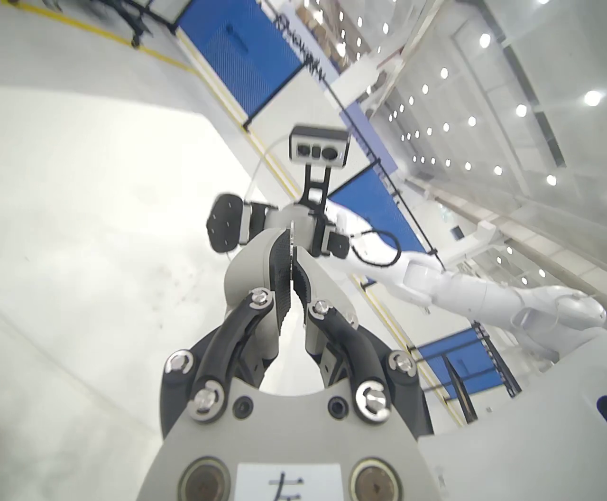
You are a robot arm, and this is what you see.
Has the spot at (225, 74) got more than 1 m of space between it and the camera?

yes

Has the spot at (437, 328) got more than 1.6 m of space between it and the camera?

yes

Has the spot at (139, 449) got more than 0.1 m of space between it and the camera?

yes

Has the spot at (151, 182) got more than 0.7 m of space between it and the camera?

no

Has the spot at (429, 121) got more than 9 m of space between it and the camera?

no

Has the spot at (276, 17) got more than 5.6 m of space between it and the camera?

no

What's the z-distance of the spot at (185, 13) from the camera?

2.58 m

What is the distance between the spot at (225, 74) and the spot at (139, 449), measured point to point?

3.63 m

